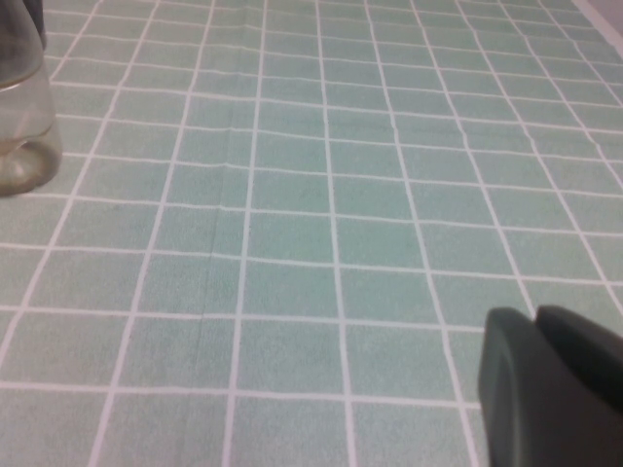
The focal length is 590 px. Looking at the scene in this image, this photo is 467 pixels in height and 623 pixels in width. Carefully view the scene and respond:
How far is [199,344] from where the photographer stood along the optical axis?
0.272m

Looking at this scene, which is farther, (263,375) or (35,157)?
(35,157)

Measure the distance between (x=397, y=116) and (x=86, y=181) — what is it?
0.225 m

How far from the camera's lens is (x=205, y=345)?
27.2 cm

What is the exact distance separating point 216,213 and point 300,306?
3.26 inches

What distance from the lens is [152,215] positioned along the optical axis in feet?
1.092

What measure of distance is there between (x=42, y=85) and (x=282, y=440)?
0.223 metres

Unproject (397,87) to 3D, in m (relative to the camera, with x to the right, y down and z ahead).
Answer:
(0.071, -0.127, 0.474)

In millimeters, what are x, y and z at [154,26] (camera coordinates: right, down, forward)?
(-131, -186, 503)

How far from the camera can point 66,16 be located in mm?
501

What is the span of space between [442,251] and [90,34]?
33.9 cm

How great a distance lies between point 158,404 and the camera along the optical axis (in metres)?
0.248

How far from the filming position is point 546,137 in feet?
1.448

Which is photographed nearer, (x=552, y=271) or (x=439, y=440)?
(x=439, y=440)

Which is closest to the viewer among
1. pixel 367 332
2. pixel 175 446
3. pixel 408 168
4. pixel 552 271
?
pixel 175 446

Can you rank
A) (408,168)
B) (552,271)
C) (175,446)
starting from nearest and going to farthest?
(175,446), (552,271), (408,168)

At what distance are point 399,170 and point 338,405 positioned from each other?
185mm

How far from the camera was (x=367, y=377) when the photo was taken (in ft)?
0.883

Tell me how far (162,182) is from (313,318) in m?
0.134

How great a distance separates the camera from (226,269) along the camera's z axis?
1.011 feet

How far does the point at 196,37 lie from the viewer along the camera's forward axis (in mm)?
498

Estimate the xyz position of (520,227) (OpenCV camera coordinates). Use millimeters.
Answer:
(128, -12, 362)
